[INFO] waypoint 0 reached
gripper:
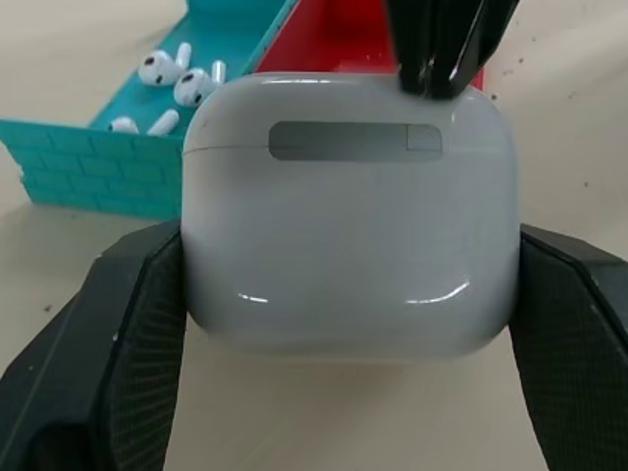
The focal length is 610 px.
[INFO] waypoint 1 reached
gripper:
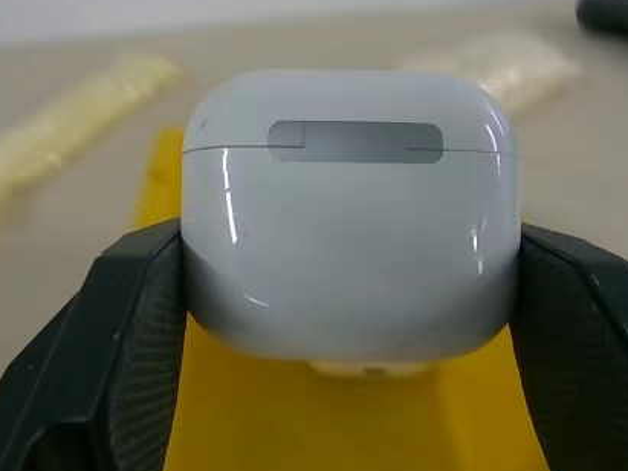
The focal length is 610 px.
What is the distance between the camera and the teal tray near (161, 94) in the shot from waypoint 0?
0.268 metres
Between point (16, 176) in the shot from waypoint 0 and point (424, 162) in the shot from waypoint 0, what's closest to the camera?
point (424, 162) in the shot from waypoint 0
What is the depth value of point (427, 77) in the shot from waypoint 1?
0.088 metres
